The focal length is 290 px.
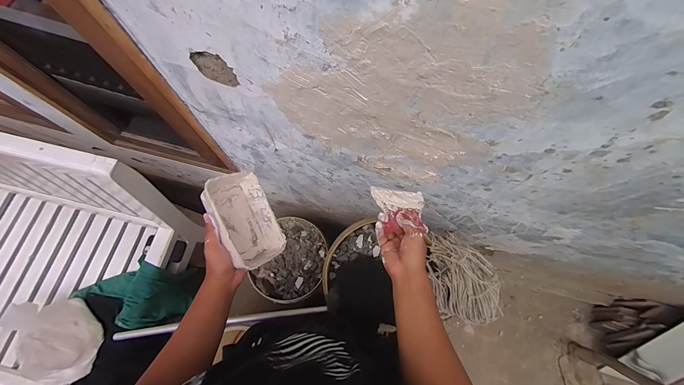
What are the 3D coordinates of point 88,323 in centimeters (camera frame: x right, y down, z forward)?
(-83.6, 43.1, 95.0)

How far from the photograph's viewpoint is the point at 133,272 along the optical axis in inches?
41.00

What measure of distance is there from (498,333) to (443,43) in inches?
61.40

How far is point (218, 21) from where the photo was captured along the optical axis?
35.6 cm

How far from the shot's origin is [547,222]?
691 millimetres

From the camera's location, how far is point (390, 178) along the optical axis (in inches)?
26.65

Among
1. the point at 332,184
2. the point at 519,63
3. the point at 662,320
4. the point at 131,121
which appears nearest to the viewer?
the point at 519,63

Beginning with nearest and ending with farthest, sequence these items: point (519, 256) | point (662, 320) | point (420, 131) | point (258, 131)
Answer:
point (420, 131) → point (258, 131) → point (519, 256) → point (662, 320)

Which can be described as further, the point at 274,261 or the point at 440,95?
the point at 274,261

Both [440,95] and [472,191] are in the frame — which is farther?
[472,191]

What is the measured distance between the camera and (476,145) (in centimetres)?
46.3

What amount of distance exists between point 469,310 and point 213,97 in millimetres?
708

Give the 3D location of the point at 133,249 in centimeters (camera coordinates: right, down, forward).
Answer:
(-77.7, 21.3, 107.4)

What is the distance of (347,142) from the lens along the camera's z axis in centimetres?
56.2

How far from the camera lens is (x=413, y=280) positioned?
481 millimetres

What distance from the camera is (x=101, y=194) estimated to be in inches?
46.31

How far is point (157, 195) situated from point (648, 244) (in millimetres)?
1261

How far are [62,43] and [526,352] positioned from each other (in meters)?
2.50

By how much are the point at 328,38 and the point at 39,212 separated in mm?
1426

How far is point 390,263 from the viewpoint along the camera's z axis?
530mm

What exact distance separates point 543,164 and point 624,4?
0.905 ft

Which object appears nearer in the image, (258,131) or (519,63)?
(519,63)

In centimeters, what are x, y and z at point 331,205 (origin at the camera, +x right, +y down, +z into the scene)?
(-3.6, 4.5, 102.9)
